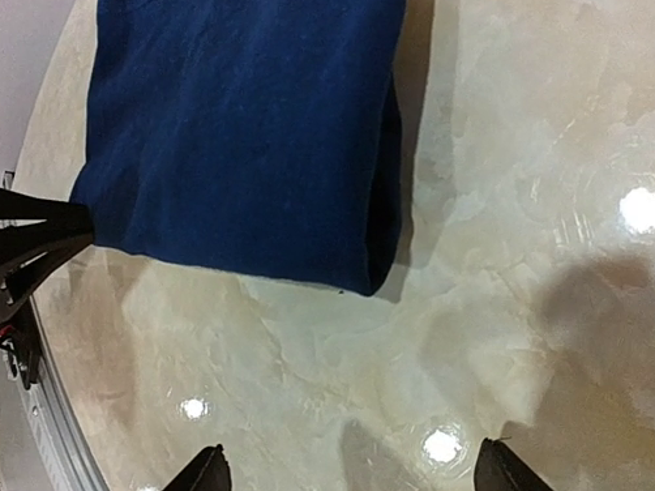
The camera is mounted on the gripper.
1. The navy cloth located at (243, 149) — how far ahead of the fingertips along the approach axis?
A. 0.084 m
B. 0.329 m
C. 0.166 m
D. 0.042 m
A. 0.084 m
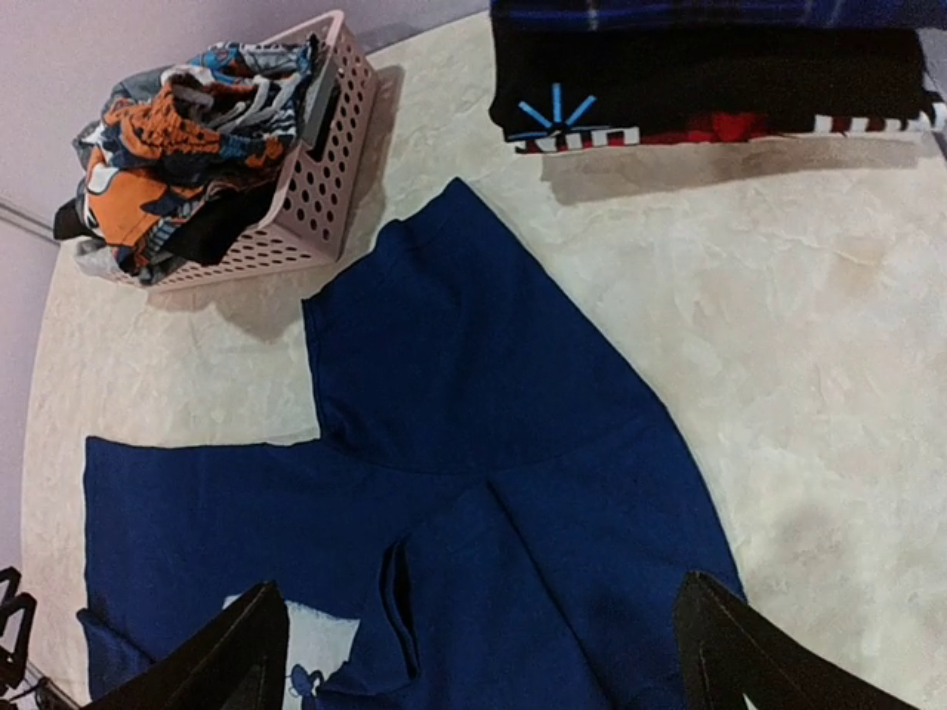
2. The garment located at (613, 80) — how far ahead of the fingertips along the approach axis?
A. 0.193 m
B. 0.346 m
A. 0.193 m
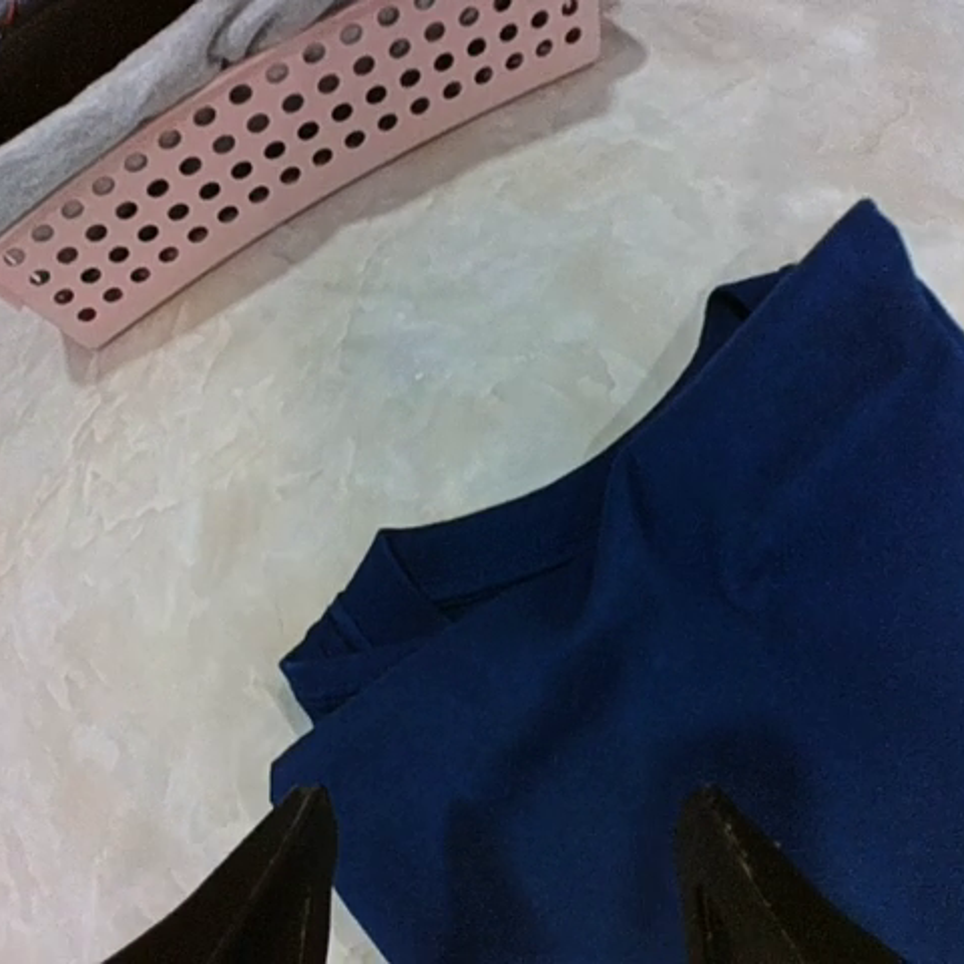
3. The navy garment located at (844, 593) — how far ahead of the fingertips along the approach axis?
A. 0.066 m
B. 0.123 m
A. 0.066 m
